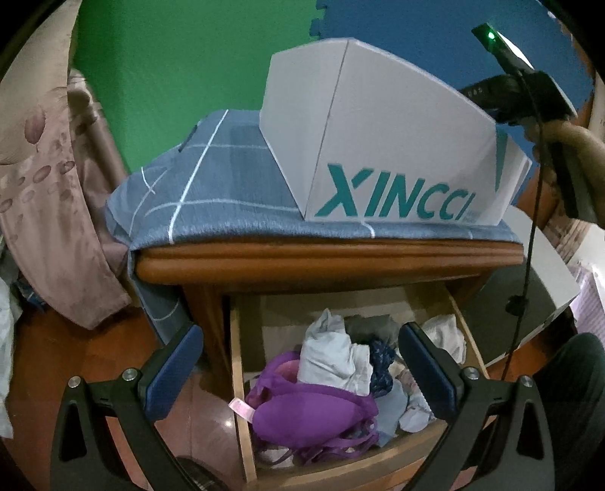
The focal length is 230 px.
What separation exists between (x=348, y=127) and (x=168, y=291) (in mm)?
181

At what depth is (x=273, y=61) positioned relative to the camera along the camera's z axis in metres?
0.206

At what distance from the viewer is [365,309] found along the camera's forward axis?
386mm

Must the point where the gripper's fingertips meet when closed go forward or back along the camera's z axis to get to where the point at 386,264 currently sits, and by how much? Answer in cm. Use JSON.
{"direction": "forward", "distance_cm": 3.1}

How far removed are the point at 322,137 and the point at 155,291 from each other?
0.525 ft

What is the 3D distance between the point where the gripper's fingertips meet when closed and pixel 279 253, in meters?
0.039

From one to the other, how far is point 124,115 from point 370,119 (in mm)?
609

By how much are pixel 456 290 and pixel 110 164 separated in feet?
2.660

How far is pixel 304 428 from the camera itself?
16.8 centimetres

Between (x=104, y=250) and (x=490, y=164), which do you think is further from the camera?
(x=104, y=250)

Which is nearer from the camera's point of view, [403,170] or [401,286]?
[403,170]

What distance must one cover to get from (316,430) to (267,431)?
4.5 cm

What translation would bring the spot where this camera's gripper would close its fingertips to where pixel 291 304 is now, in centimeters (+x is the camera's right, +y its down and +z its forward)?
(-1.5, 4.2, 23.6)

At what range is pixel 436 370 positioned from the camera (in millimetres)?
67

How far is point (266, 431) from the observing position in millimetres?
172

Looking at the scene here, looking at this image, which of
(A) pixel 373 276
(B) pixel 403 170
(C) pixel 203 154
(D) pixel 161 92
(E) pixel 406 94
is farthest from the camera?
(D) pixel 161 92

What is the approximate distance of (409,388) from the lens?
25.1 cm

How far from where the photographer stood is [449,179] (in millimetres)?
152

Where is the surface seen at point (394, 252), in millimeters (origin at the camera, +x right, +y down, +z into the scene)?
(68, -3, 160)

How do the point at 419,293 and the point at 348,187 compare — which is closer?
the point at 348,187

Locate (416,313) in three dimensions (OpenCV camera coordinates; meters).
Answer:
(0.220, 0.109, 0.397)

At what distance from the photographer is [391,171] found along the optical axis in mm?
136

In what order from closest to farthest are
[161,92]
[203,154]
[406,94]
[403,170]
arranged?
[406,94] → [403,170] → [203,154] → [161,92]

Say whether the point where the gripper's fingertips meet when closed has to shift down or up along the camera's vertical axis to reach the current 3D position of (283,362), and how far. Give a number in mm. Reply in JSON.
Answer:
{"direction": "down", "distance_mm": 71}

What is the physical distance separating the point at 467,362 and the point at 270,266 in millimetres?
372

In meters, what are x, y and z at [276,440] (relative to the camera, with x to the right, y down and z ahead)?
(-0.023, 0.175, 0.170)

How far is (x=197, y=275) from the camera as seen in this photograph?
0.130 meters
